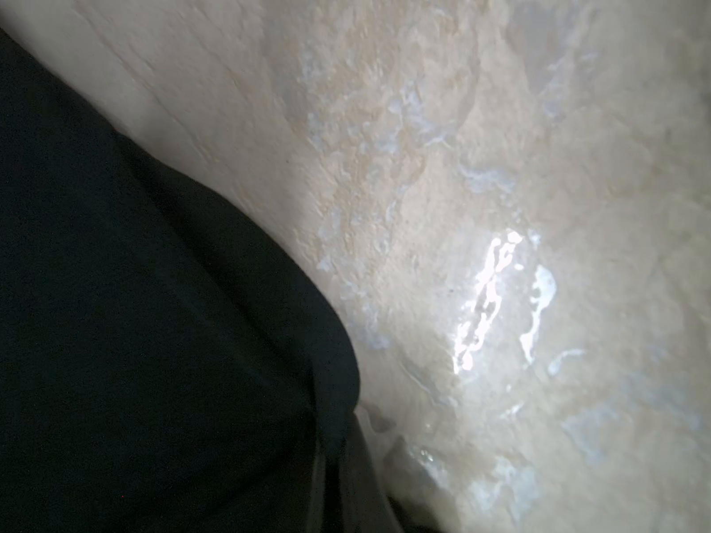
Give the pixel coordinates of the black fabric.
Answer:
[106, 322]

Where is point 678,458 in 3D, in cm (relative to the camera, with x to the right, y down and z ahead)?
(8.8, 4.9, 8.7)

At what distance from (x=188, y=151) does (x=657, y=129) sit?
0.416ft

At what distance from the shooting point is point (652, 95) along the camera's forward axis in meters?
0.08

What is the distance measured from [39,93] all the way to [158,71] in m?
0.04

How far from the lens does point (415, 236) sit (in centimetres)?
8.5

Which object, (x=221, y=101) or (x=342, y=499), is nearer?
(x=342, y=499)

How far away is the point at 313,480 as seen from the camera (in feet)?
0.22

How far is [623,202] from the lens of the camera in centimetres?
8.1

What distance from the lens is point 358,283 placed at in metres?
0.09

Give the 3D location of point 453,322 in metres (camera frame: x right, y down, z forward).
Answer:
(0.028, 0.015, 0.087)

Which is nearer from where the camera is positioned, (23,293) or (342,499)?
(342,499)

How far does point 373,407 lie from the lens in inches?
3.57

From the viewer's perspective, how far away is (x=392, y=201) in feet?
0.28

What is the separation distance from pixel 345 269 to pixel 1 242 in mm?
109

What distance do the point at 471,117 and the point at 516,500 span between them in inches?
4.07

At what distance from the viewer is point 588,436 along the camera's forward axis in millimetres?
88
